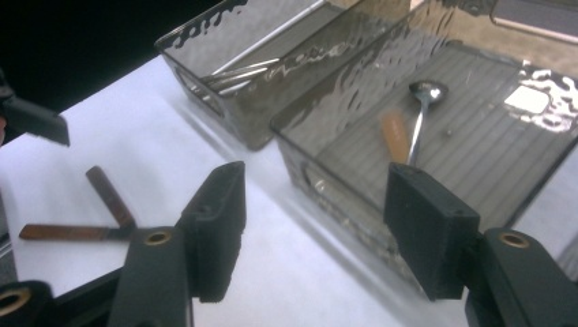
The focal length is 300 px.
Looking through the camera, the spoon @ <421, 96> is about 28.5 centimeters away.
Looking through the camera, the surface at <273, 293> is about 21.9 centimeters away.
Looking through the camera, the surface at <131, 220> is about 27.7 centimeters away.
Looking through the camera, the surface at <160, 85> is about 40.7 centimeters away.
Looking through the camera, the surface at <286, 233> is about 24.4 centimeters away.
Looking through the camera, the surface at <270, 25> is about 41.0 centimeters away.
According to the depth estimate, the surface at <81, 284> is 25.6 centimeters from the camera.
